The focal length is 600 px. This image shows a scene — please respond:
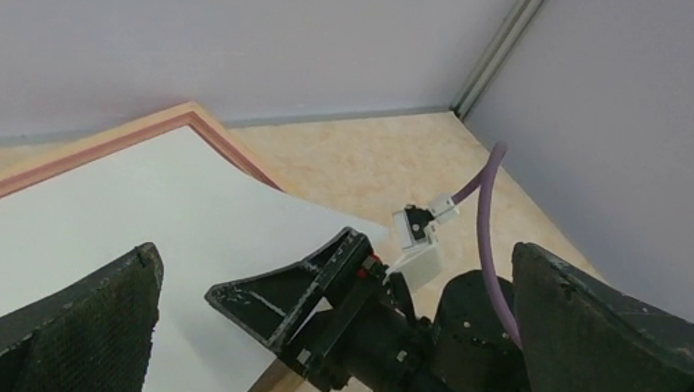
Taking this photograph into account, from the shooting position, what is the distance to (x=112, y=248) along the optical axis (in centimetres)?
55.5

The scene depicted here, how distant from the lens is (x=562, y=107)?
3.042 feet

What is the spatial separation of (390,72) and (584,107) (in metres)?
0.299

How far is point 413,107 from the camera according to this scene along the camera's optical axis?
1001 millimetres

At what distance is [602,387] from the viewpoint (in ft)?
0.326

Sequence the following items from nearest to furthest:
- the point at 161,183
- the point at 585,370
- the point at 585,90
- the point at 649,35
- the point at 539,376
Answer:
the point at 585,370 → the point at 539,376 → the point at 161,183 → the point at 649,35 → the point at 585,90

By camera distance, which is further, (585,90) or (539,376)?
(585,90)

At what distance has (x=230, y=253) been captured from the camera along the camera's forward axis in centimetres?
60.8

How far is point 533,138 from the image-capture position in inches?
38.36

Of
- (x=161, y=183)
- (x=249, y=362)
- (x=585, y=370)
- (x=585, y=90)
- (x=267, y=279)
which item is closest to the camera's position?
(x=585, y=370)

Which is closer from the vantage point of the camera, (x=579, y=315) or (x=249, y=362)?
(x=579, y=315)

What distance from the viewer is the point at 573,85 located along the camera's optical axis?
0.909m

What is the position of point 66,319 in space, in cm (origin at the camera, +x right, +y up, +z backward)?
(-4.5, -2.0, -9.5)

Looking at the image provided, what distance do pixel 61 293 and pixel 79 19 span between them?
53.4 cm

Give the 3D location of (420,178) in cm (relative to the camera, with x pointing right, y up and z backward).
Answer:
(10.3, 2.6, -84.0)

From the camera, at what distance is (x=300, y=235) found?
66.3cm

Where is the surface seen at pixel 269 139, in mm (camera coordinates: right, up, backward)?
(-101, 73, -765)

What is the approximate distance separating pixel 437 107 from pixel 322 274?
69.4 cm

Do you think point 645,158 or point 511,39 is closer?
point 645,158

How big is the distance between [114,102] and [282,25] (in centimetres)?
21.5

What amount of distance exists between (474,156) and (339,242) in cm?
56.6

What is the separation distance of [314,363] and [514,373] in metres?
0.133

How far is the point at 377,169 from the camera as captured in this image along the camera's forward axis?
0.813 meters
